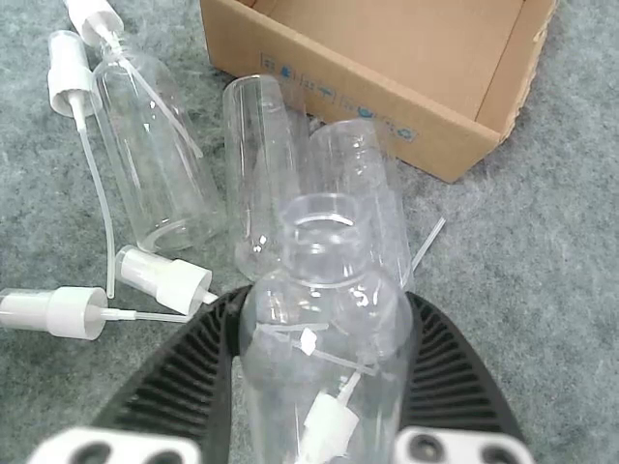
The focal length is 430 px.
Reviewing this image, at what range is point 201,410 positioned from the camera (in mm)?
89

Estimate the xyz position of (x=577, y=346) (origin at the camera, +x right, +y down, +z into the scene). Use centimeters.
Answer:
(13.4, 5.9, 22.6)

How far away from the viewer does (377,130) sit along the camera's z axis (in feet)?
0.716

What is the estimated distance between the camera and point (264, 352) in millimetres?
114

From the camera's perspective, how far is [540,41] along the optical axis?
21.9 cm

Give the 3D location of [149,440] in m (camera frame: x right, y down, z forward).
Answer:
(-0.029, 0.036, 0.075)

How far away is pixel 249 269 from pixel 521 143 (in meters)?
0.177

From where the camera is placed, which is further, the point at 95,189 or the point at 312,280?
the point at 95,189

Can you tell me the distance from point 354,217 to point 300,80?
121 millimetres

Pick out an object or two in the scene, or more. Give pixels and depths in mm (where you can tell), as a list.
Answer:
- clear bottle [328,280]
- box [329,81]: 214 mm

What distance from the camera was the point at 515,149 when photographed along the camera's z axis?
0.259m

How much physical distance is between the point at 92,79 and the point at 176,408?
0.209 meters

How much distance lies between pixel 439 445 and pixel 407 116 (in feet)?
0.540

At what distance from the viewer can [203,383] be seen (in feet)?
0.314

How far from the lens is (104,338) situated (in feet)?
0.671

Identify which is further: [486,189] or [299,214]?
[486,189]

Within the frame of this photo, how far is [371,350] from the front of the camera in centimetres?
11.3

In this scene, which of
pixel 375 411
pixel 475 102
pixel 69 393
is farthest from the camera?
pixel 475 102
